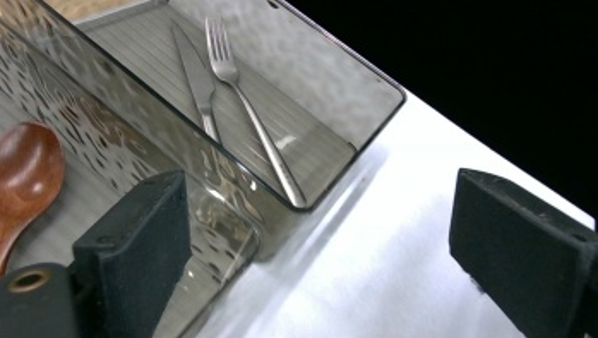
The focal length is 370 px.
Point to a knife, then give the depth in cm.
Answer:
(194,79), 32.1 cm

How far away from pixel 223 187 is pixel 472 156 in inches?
11.70

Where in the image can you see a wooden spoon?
(16, 172)

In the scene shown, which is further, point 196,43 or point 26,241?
point 196,43

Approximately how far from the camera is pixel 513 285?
0.079 metres

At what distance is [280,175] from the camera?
0.291m

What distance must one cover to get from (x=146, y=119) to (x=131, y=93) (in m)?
0.017

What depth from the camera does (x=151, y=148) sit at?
186 millimetres

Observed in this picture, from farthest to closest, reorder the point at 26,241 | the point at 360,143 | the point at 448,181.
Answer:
the point at 448,181 → the point at 360,143 → the point at 26,241

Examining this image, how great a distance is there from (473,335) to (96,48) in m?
0.317

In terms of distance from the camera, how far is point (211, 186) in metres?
0.209

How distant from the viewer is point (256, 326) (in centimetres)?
22.6

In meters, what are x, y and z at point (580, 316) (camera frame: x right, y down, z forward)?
(0.051, 0.027, 0.068)

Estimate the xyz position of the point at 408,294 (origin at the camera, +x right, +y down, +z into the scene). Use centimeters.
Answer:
(8.1, 9.2, 27.7)

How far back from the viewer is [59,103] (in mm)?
212

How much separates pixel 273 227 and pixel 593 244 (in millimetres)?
156

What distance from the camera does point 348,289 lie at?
262 millimetres

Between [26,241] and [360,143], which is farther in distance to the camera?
[360,143]

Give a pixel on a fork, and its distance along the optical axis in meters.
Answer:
(225,69), 0.338 meters

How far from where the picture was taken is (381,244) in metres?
0.294
